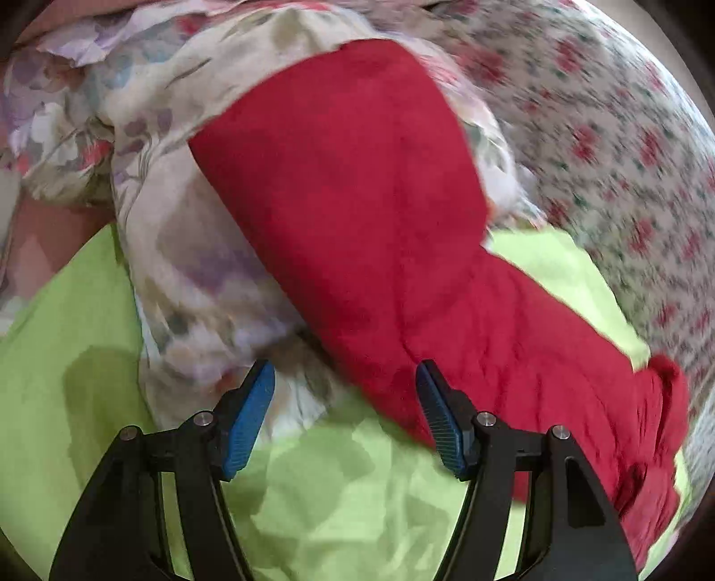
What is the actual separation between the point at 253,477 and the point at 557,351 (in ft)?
0.678

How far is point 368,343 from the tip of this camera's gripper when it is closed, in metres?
0.035

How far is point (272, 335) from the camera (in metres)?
0.122

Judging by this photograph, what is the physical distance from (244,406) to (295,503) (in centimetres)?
7.0

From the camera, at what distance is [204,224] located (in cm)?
9.2

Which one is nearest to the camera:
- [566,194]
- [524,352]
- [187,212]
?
[187,212]

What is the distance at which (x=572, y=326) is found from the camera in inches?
6.39

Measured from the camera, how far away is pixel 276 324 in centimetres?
11.9

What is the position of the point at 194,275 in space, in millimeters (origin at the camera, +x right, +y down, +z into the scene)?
(-60, -7, 99)

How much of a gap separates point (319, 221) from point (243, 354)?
2.92 inches

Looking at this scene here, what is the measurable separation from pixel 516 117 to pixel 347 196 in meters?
0.321

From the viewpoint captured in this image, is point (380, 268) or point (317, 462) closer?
point (380, 268)

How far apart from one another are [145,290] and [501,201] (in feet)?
0.781

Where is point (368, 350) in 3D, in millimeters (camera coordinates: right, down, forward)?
(9, 21, 102)

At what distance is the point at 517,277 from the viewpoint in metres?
0.175

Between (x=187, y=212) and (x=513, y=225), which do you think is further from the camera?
(x=513, y=225)

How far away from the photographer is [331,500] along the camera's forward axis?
11.0 centimetres

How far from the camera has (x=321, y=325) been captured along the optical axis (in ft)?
0.318

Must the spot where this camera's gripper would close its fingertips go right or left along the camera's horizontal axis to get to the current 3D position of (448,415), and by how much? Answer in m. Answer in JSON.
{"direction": "right", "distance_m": 0.033}

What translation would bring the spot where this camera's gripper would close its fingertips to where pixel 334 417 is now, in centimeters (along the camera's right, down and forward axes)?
(-0.5, 2.9, 0.0)

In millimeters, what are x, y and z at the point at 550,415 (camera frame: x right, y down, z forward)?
(131, 78, 128)

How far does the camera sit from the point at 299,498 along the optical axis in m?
0.107

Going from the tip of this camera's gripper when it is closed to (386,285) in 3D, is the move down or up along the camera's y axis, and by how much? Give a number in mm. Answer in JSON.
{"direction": "up", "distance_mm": 37}

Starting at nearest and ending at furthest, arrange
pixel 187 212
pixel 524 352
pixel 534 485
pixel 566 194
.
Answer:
1. pixel 534 485
2. pixel 187 212
3. pixel 524 352
4. pixel 566 194

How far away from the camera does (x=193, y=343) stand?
111mm

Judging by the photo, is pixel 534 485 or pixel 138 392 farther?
pixel 138 392

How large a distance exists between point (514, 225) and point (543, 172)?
127 millimetres
